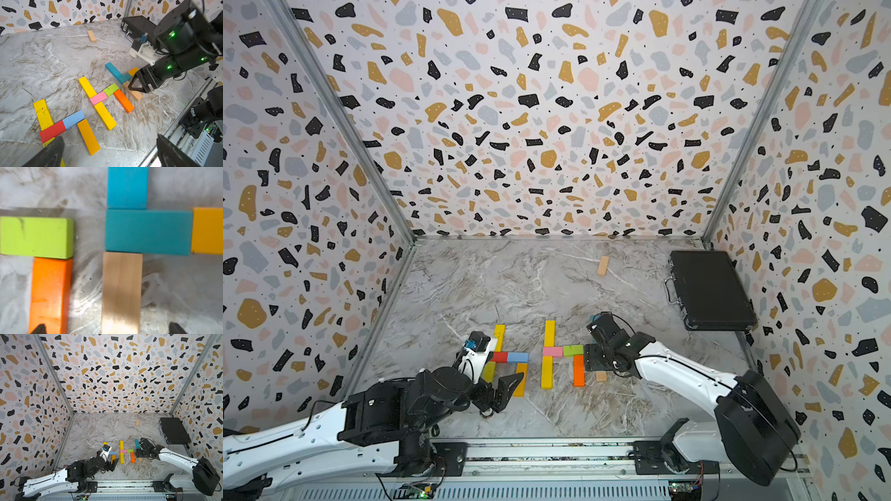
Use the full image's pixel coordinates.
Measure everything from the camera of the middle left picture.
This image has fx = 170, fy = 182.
How long is the short teal block @ (147, 232)? (Unit: mm) Format: JSON

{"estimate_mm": 60}

Estimate how far from the lens the plain wood block @ (120, 296) is. (Unit: mm) Format: JSON

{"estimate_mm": 125}

